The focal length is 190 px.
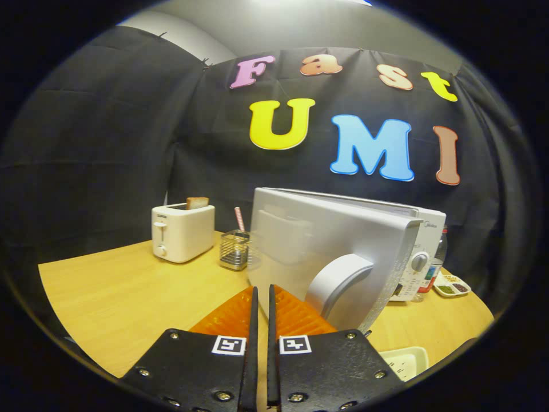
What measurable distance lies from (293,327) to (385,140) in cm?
75.2

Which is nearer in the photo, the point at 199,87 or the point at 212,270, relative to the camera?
the point at 212,270

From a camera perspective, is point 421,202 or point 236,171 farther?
point 236,171

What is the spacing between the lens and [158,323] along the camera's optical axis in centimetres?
20.1

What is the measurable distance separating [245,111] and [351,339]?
95.6 centimetres

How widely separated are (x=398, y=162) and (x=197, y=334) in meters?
0.768

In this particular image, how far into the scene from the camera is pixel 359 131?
0.625 metres

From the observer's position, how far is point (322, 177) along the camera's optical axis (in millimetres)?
698

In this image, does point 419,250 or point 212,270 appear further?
point 212,270

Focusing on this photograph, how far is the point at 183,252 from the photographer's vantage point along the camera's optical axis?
17.05 inches

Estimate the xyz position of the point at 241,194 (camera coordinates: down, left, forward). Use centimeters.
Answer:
(-5.9, 14.3, 80.9)

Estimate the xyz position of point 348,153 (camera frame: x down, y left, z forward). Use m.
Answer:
(-0.232, -0.282, 0.649)

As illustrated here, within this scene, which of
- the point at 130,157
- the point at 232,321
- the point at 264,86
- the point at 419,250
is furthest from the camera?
the point at 264,86

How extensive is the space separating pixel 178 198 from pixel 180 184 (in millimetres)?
87

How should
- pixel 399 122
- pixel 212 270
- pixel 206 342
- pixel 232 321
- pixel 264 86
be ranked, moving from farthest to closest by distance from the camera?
pixel 264 86 > pixel 399 122 > pixel 212 270 > pixel 232 321 > pixel 206 342

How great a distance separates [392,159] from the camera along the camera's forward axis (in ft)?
1.924

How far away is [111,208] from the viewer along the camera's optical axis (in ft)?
1.963

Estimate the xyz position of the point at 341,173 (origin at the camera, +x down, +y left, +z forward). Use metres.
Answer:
(-0.141, -0.252, 0.669)

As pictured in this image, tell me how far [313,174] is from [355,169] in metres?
0.164

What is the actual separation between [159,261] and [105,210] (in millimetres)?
475

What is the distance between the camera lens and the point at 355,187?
65.0cm

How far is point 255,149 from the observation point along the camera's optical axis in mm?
779

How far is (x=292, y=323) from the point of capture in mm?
87
